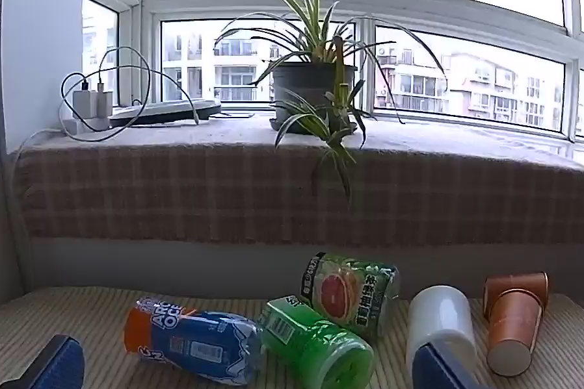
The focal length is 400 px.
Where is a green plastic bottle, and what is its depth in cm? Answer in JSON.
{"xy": [331, 362], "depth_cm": 30.8}
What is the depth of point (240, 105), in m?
1.22
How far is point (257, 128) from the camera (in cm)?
64.9
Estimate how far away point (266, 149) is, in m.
0.50
